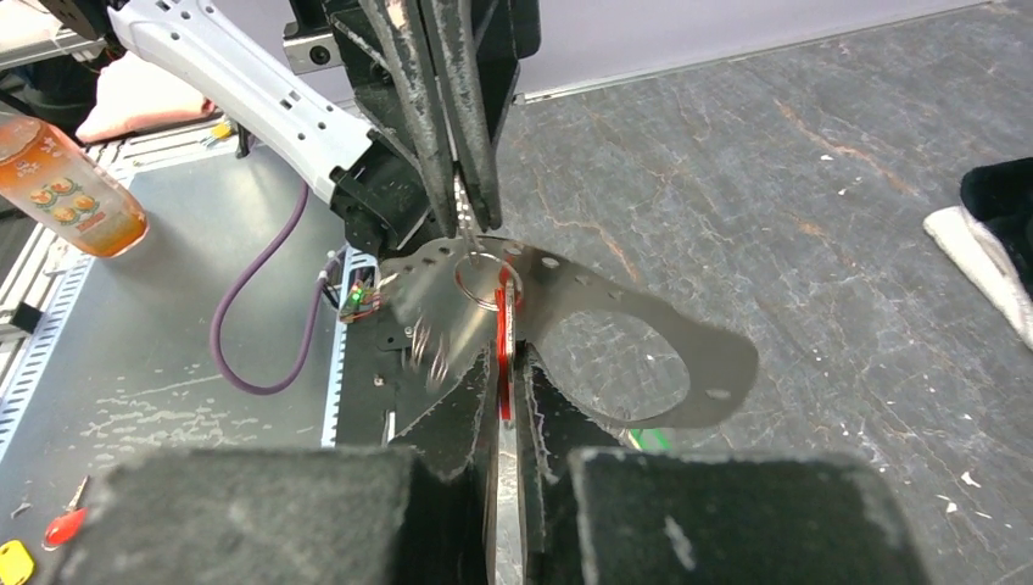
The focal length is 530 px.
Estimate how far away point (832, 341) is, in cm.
42.4
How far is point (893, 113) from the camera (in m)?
0.54
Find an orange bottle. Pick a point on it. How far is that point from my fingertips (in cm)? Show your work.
Where the fingertips would meet: pixel (508, 353), depth ≈ 15.0 cm
Orange bottle: pixel (59, 188), depth ≈ 55.4 cm
Ahead = object depth - fingertip depth = 55.4 - 15.0 = 40.4 cm
Right of the fingertips ≈ -48.1 cm
Down from the fingertips ≈ -12.9 cm
Distance = √(ahead² + right² + down²) = √(40.4² + (-48.1)² + (-12.9)²) = 64.1 cm
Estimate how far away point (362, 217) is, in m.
0.42
